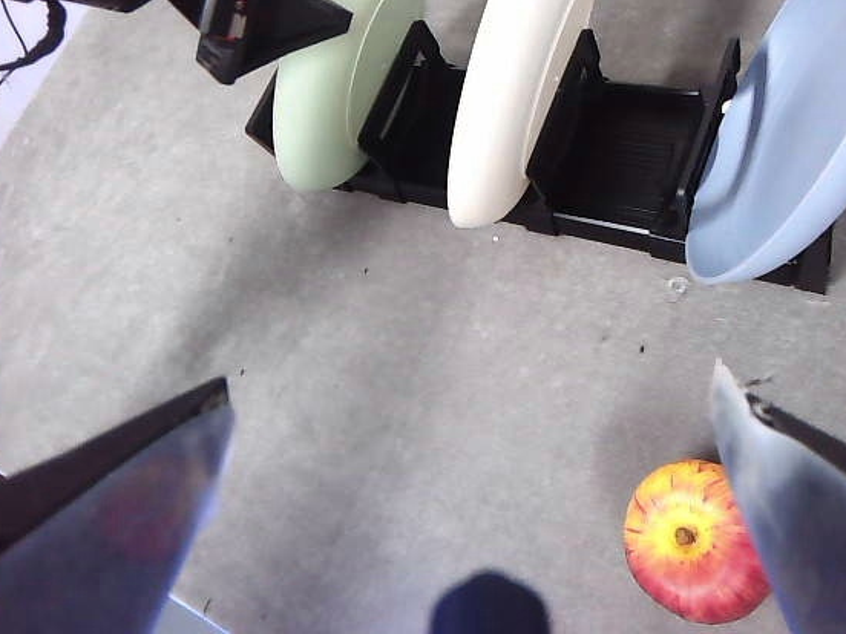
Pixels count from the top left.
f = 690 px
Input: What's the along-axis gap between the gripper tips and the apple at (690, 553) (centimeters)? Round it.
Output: 12 cm
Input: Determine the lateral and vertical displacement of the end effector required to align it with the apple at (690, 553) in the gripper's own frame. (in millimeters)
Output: 94 mm right; 159 mm down
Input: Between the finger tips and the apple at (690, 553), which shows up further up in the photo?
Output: the finger tips
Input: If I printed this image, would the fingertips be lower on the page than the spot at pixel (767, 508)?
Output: no
